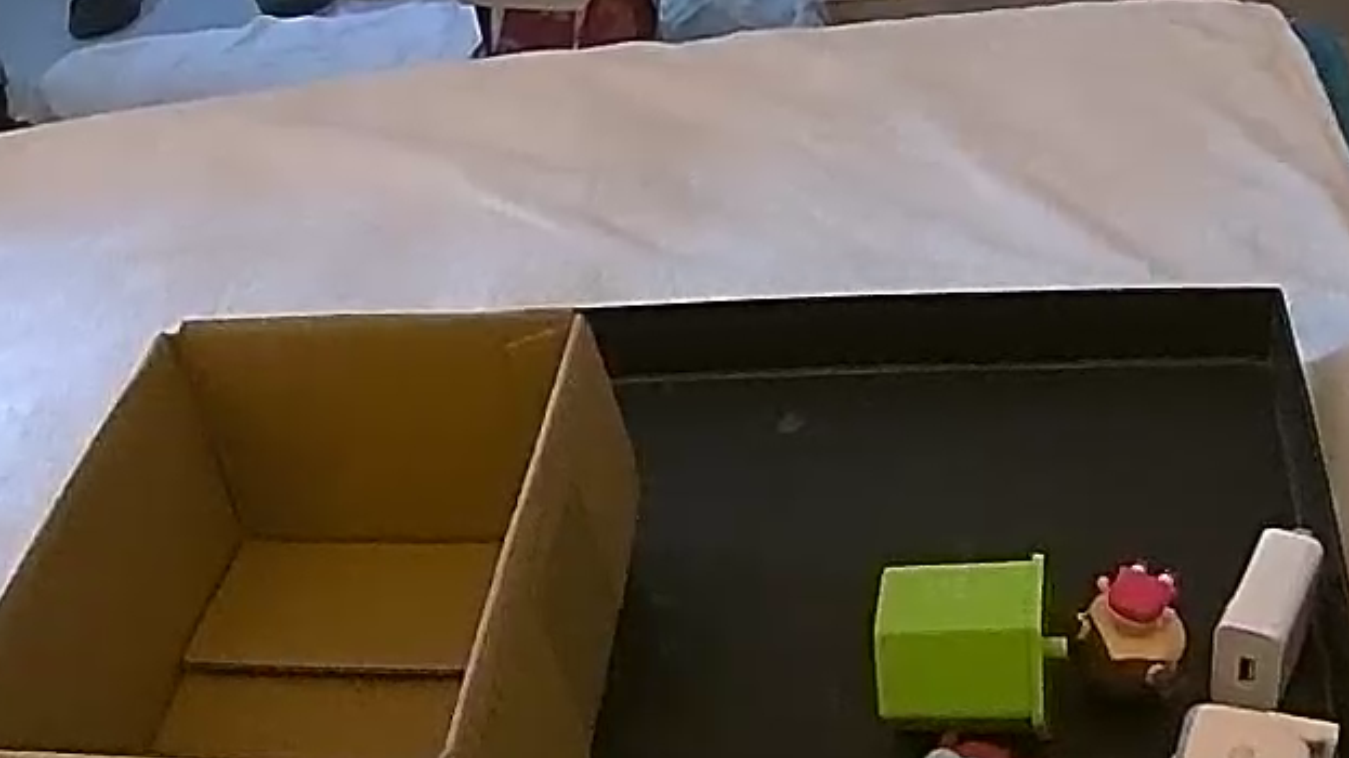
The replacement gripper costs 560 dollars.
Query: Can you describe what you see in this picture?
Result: A black tray on a pale cloth-covered surface holds an open brown box, a green block-shaped object, a small figurine with a red top and some white items that look like chargers.
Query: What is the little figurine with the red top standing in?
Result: The black tray
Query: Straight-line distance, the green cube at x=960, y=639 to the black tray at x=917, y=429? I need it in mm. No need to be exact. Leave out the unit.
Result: 149
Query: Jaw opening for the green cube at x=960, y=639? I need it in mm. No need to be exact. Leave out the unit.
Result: 52
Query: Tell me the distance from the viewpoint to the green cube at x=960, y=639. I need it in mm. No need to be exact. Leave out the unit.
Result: 438
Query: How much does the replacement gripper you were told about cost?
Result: The replacement gripper costs 560 dollars.
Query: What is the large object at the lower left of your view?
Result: An open cardboard box
